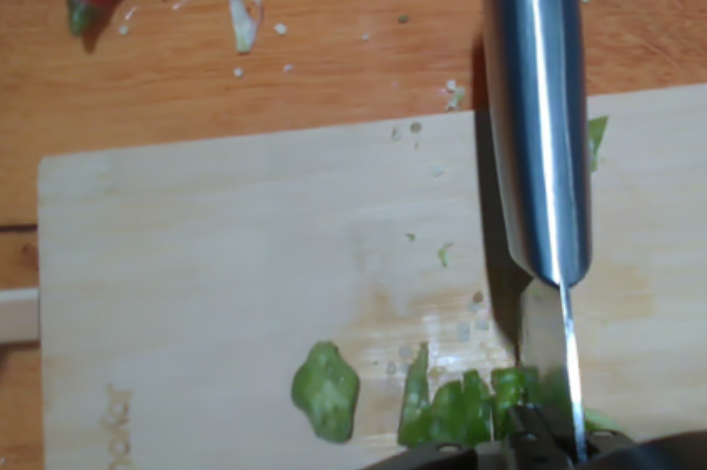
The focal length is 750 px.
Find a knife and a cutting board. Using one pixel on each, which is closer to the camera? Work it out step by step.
Knife: at (534, 42), depth: about 16.9 cm
Cutting board: at (237, 249), depth: about 26.7 cm
Comparison: 16.9 < 26.7
Closer: knife
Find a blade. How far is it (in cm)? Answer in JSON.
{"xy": [549, 330], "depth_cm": 18.0}
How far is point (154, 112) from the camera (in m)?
0.295
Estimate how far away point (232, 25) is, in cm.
29.9
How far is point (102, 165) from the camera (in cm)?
27.4
